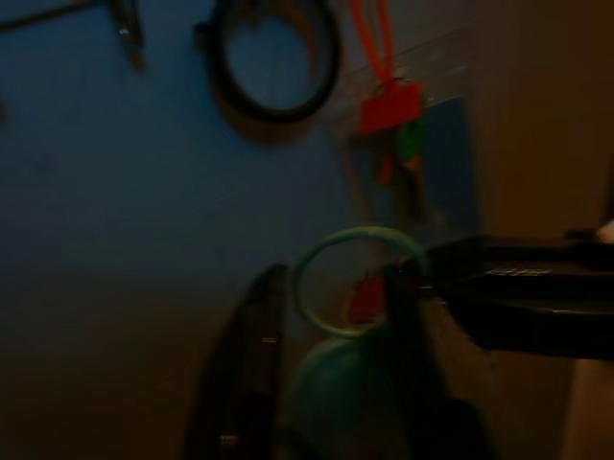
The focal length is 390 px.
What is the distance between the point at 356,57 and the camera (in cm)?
16.3

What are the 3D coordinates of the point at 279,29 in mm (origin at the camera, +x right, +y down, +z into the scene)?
(-11, -74, 145)

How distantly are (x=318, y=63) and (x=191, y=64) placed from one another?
0.161 ft

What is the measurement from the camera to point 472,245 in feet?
0.390

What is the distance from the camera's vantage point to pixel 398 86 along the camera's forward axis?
169mm

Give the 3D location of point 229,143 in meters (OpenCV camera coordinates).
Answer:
(-0.031, -0.033, 0.149)

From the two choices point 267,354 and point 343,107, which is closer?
point 267,354

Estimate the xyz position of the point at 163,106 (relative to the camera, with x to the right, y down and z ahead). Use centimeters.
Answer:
(-5.1, -4.2, 13.4)

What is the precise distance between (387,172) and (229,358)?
132mm

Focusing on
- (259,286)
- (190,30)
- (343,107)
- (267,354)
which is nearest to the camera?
(267,354)

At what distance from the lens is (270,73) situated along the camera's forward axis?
14.7cm

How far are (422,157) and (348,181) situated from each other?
40 mm

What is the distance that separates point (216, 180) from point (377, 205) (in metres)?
0.078

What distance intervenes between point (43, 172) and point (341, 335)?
4.22 inches

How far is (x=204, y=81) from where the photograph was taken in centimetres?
13.9

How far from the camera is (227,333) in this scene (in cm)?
8.0

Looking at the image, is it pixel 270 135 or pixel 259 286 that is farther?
pixel 270 135

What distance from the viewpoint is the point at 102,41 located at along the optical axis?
0.396ft

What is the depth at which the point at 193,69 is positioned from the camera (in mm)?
136

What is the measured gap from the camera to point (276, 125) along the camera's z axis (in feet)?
0.511

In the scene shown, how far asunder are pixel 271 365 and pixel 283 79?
0.368ft

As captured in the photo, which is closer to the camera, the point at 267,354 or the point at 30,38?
the point at 267,354

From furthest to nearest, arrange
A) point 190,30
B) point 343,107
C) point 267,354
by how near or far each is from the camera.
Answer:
point 343,107 → point 190,30 → point 267,354
